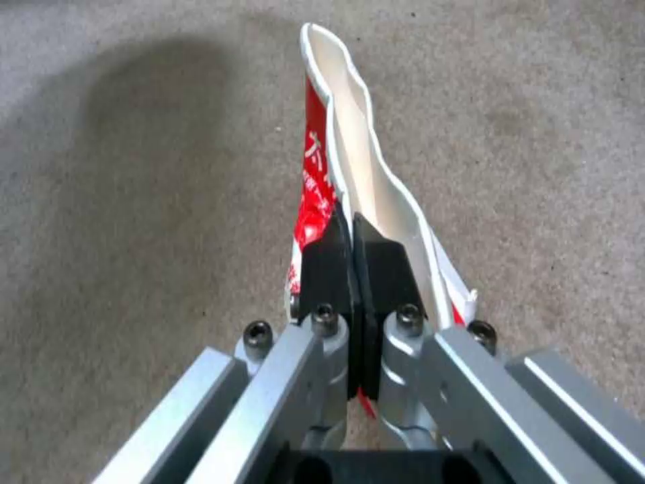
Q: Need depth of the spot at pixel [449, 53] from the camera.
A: 31.3 centimeters.
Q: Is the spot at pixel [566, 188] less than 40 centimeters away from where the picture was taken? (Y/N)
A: Y.
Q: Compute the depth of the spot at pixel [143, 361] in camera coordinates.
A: 18.1 centimeters.
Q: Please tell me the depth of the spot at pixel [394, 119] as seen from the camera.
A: 26.9 centimeters.
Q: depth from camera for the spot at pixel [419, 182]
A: 23.0 centimeters.
